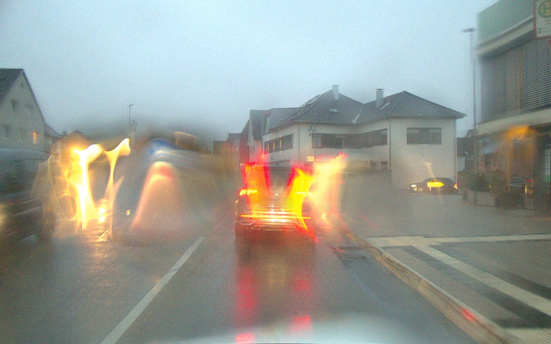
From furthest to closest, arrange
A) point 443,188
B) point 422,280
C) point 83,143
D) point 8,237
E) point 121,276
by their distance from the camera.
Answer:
point 83,143 → point 443,188 → point 8,237 → point 121,276 → point 422,280

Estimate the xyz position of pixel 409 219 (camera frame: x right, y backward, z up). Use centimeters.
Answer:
(385, -1378, -141)

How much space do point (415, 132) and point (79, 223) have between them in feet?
139

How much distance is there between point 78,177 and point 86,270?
23643 millimetres

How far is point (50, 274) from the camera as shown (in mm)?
6679

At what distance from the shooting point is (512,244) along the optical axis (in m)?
8.53

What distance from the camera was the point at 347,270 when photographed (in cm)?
720

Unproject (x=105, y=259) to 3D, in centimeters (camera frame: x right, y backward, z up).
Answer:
(-294, -779, -144)

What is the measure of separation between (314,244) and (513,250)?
12.1 ft

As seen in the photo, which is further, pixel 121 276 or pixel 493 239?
pixel 493 239

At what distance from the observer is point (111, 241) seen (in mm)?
9835

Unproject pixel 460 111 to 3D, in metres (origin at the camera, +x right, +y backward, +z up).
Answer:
(19.31, -49.53, 5.83)

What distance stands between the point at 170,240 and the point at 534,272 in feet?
22.5

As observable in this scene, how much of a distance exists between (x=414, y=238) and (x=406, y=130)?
137 feet

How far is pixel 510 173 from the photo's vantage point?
19.3 metres

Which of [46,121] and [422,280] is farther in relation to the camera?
[46,121]

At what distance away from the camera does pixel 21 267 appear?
701 cm

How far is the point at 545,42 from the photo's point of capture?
342 inches

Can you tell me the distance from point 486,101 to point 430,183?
19701 millimetres

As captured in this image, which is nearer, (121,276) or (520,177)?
(121,276)

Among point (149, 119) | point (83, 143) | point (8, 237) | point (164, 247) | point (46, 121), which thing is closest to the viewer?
point (8, 237)

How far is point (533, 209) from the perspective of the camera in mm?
16805

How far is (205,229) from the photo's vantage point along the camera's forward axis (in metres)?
11.3
